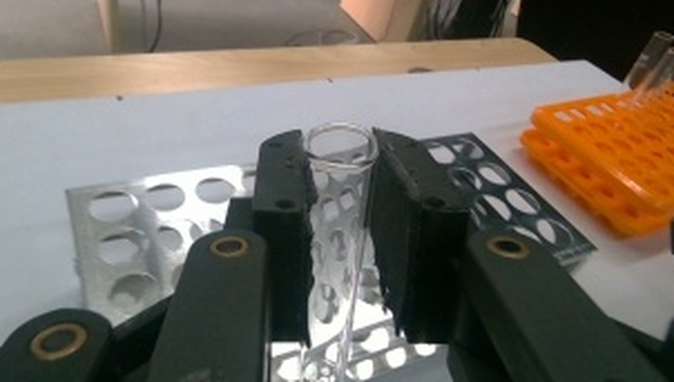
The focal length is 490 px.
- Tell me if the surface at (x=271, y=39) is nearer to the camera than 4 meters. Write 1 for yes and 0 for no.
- 1
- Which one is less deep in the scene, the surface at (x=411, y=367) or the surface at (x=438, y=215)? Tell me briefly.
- Should be the surface at (x=438, y=215).
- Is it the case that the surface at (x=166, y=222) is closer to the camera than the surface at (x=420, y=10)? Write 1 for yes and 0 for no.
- 1
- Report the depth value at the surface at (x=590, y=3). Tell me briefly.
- It's 1.28 meters away.
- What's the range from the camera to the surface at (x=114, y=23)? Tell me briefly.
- Close to 1.47 meters.
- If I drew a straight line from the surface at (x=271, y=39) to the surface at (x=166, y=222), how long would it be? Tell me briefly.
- approx 1.89 meters
